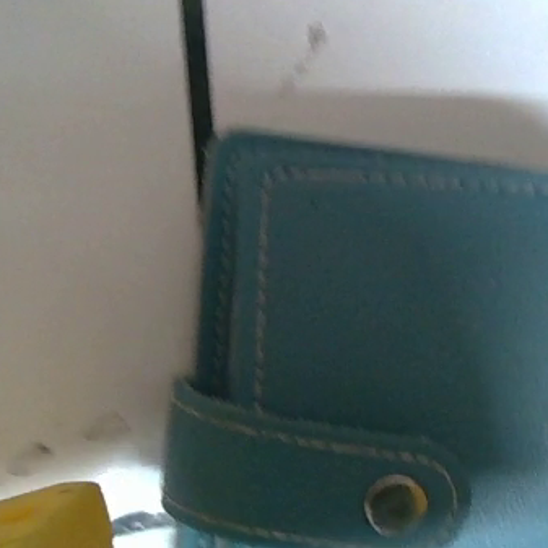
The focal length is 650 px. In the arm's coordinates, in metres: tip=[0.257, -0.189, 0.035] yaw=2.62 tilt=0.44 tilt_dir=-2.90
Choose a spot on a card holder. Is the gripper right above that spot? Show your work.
Card holder: pixel (423, 327)
Going straight down, the gripper lands at: (347, 503)
Gap right in the image ≈ 0.014 m
Gap up in the image ≈ 0.025 m
Image right, in the arm's axes = (cos(yaw), sin(yaw)) = (cos(2.62), sin(2.62)) = (-0.867, 0.498)
Image up, in the arm's axes = (-sin(yaw), cos(yaw)) = (-0.498, -0.867)
Move = gap right × image right + gap up × image up = 0.014 × (-0.867, 0.498) + 0.025 × (-0.498, -0.867) = (-0.025, -0.015) m
Target = tip + move = (0.257, -0.189) + (-0.025, -0.015) = (0.232, -0.204) m
Distance to move = √((-0.025)² + (-0.015)²) = 0.029 m
Lined up (within 0.02 m)? 0.029 ≥ 0.02, so no
